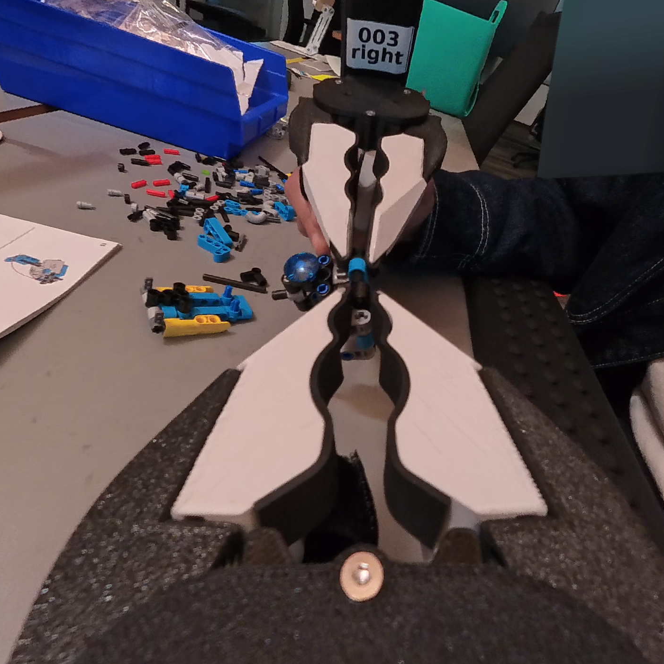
Pixel [461, 372]: more than 19 cm from the lens or not?
no
Of pixel [186, 484] and pixel [57, 349], which one is farther from the camera?
pixel [57, 349]
Quick one: depth of pixel [392, 171]?
19.1 cm
